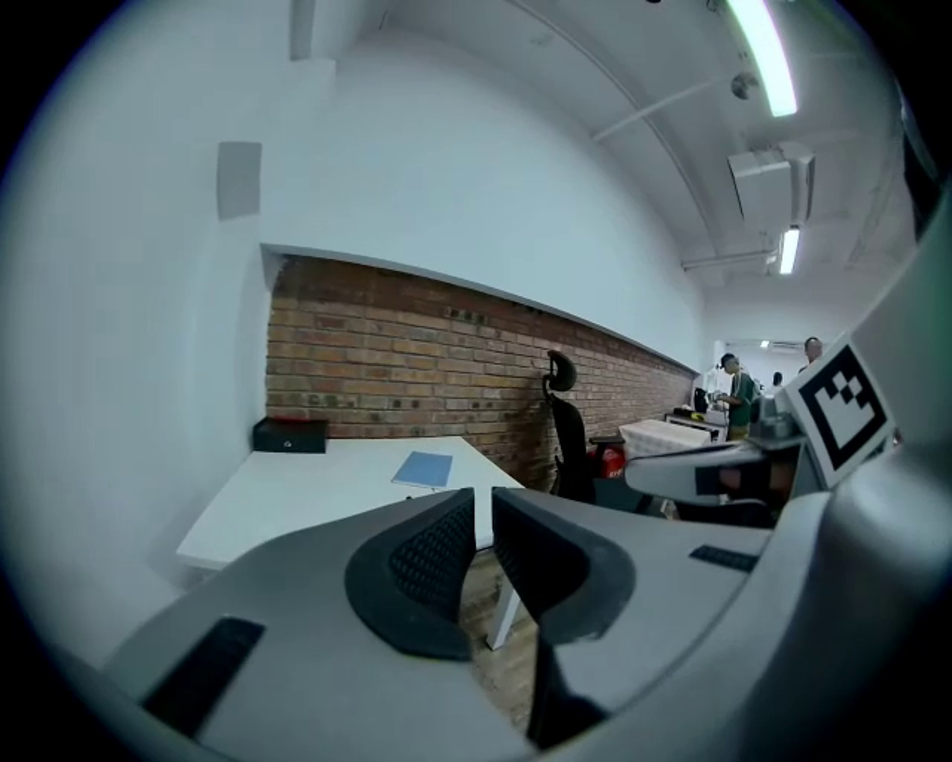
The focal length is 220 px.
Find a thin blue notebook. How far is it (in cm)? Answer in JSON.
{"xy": [424, 469], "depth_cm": 66.1}
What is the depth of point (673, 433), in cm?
136.2
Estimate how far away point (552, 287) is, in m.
1.050
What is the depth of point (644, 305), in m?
1.607
